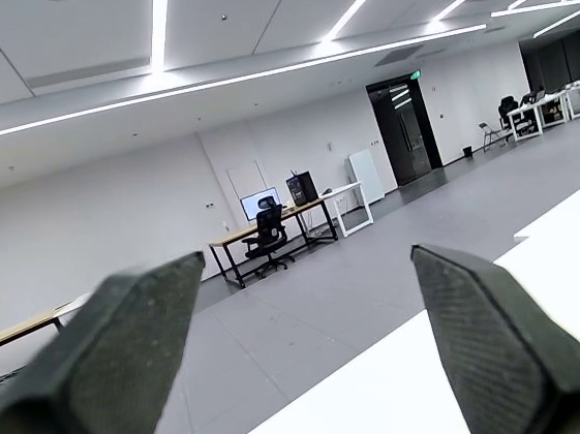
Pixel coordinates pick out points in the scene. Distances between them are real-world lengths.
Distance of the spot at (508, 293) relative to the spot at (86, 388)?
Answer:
~79 millimetres
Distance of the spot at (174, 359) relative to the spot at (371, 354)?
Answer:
~466 millimetres
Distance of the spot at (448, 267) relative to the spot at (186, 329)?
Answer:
~69 millimetres
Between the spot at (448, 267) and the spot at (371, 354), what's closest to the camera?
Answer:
the spot at (448, 267)
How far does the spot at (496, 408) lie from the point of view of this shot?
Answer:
~57 millimetres
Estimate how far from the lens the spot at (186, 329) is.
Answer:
~83 millimetres
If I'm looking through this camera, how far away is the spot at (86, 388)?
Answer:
~50 millimetres
